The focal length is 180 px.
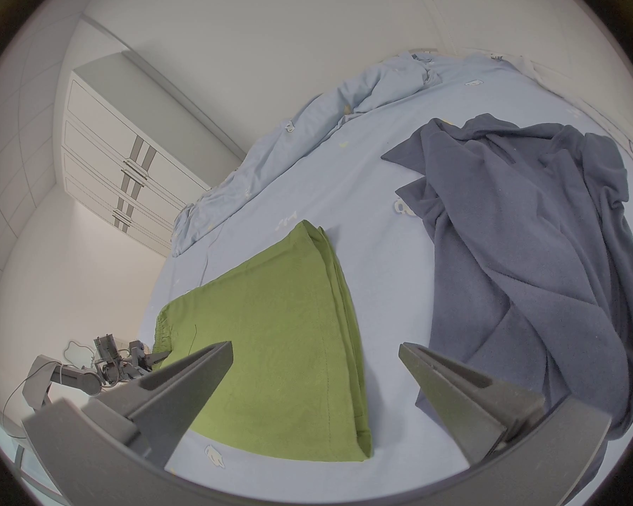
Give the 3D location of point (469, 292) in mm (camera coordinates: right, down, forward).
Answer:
(124, 31, 119)

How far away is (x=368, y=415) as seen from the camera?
0.117m

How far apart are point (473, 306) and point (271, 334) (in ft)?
0.674

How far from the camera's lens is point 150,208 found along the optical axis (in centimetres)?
125.5

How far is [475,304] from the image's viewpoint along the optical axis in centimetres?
11.2

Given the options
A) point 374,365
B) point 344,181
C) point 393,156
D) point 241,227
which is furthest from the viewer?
point 241,227

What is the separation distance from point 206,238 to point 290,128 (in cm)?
49.0

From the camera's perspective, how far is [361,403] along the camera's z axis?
0.390 feet

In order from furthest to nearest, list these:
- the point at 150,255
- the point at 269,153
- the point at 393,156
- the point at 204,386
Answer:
the point at 150,255 → the point at 269,153 → the point at 393,156 → the point at 204,386

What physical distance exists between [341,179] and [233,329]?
0.302 meters

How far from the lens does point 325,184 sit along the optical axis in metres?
0.333

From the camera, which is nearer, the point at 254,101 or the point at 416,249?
the point at 416,249

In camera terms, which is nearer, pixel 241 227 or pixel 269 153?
pixel 241 227

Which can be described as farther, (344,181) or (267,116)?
(267,116)

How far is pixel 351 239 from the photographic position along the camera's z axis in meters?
0.227

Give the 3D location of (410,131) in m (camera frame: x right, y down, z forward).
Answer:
(0.170, -0.218, 0.271)

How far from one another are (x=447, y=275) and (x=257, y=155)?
0.667 meters

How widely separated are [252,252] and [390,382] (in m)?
0.317

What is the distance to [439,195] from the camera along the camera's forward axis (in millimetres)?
159

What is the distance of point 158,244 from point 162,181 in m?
1.064

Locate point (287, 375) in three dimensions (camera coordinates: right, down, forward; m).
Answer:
(-0.029, 0.123, 0.161)

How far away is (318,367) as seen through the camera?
15.2 cm

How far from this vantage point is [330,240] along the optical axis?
0.812 ft
